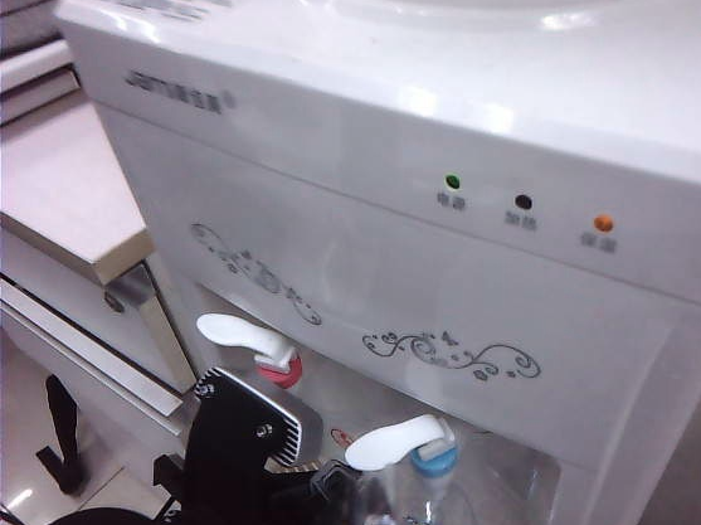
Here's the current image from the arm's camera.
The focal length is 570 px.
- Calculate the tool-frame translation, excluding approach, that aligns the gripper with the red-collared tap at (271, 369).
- left: 75 mm; down: 146 mm
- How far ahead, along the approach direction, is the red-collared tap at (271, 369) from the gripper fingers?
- 183 mm
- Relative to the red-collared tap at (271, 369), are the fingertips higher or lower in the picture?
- lower
